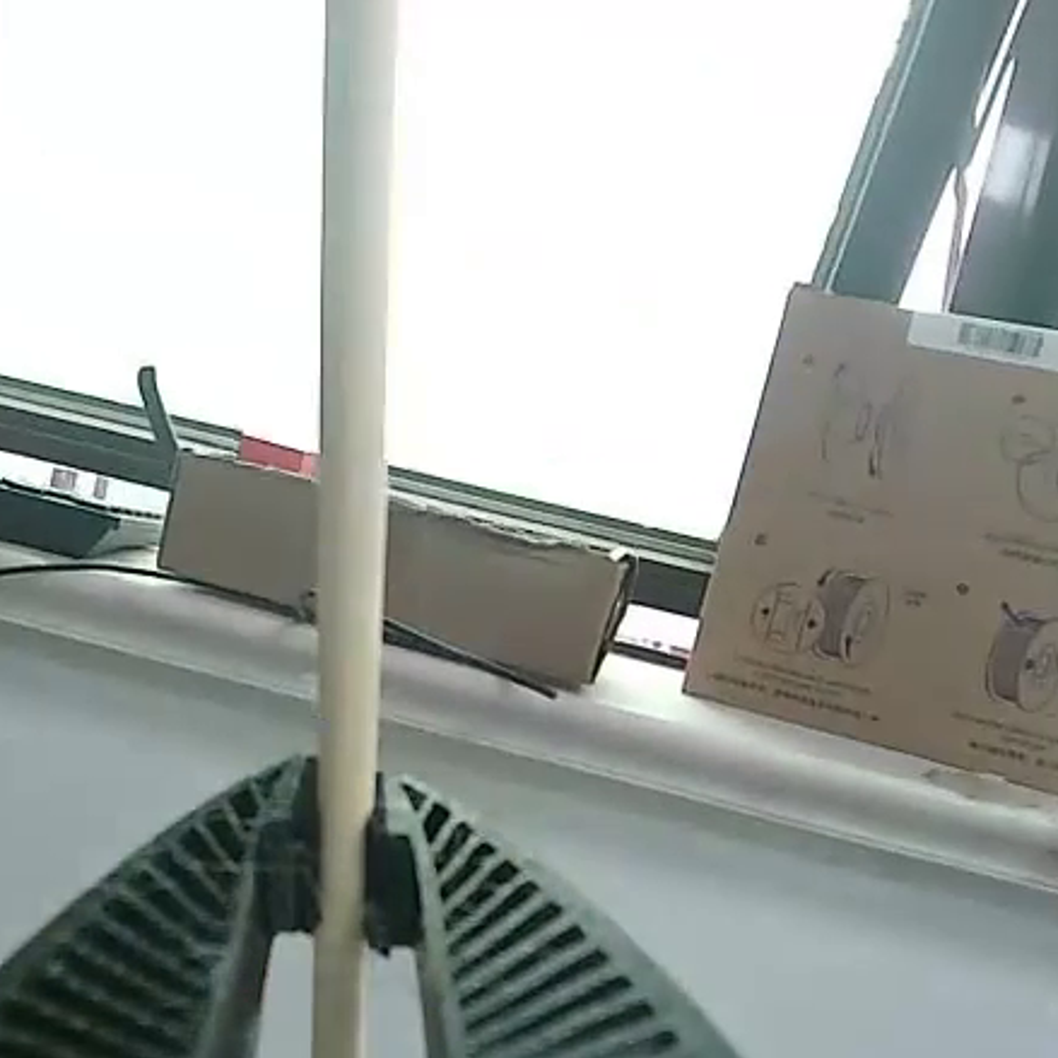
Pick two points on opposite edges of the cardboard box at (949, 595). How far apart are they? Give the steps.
Physical size ~ 17.1 cm
Edges: (907, 750), (1022, 326)
Apparent size = sqrt((1022 - 907)**2 + (750 - 326)**2) = 439 px
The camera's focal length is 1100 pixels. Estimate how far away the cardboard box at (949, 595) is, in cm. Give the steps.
Depth = focal length * physical size / apparent size = 1100 * 17.1 / 439 = 42.8 cm
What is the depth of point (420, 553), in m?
0.405
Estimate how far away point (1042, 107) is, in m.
0.516
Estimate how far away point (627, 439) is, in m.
0.663
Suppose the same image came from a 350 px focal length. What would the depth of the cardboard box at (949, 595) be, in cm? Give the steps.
Depth = focal length * physical size / apparent size = 350 * 17.1 / 439 = 13.6 cm
